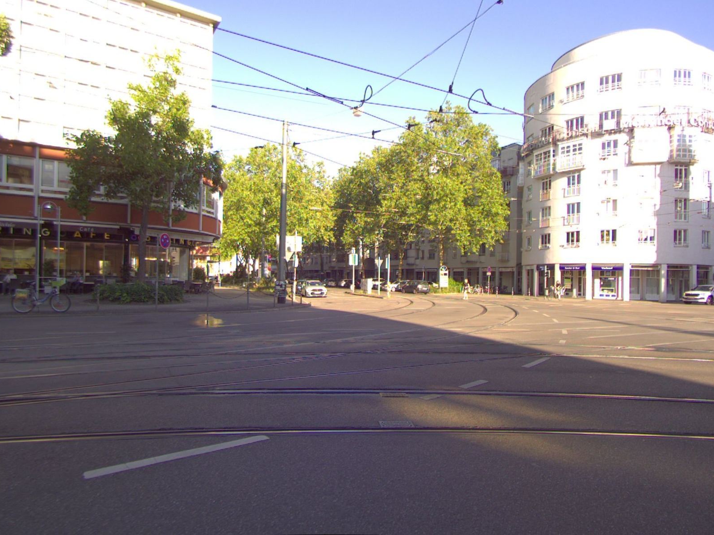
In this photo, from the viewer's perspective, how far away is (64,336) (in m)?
9.25

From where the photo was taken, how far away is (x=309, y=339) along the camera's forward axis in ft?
32.2

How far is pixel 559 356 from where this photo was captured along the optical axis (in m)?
8.39

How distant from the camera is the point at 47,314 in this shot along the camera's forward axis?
1482 centimetres

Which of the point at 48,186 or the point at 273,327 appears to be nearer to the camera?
the point at 273,327

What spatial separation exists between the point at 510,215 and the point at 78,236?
5140 cm

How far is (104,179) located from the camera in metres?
22.0

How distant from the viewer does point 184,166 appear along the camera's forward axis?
80.7 ft

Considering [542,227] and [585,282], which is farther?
[542,227]

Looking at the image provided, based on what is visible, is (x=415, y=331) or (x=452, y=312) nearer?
(x=415, y=331)

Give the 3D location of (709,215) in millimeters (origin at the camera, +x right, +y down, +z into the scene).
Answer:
(33973, -4800, 44490)

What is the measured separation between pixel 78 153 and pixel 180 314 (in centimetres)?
1190

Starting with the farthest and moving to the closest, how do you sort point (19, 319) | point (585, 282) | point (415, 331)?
1. point (585, 282)
2. point (19, 319)
3. point (415, 331)

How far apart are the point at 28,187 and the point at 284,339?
71.1ft

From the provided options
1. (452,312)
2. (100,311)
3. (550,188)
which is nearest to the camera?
(100,311)

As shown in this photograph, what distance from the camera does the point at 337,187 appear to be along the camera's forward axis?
78.7 m

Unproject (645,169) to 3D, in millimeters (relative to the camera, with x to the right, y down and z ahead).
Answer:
(27070, -8869, 42938)

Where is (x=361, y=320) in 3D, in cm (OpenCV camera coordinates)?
(14, 166, 1439)

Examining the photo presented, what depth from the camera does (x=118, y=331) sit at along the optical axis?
10.2 metres

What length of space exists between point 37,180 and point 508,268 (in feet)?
188

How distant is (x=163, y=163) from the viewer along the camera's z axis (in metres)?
22.0

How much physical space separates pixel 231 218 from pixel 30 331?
1527 inches

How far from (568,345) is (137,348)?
8961 millimetres
